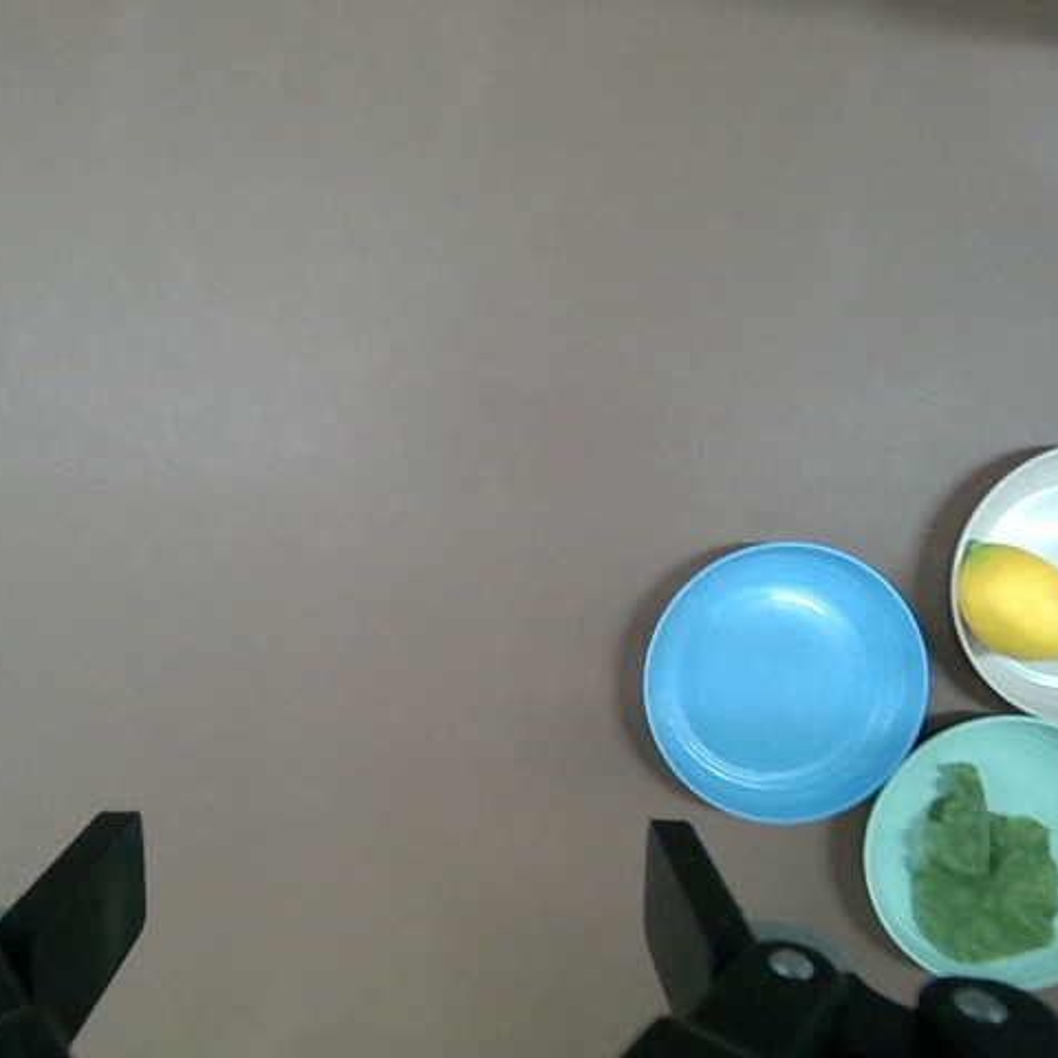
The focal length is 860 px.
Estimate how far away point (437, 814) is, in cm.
63.0
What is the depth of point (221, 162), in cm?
60.8
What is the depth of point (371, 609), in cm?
62.3
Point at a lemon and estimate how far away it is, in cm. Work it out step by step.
Position in the image: (1019, 605)
Edge pixels: (1014, 658), (1027, 551)
Apparent size = sqrt((1027 - 1014)**2 + (658 - 551)**2) = 108 px
Physical size ~ 7.4 cm
Depth = focal length * physical size / apparent size = 860 * 7.4 / 108 = 58.9 cm
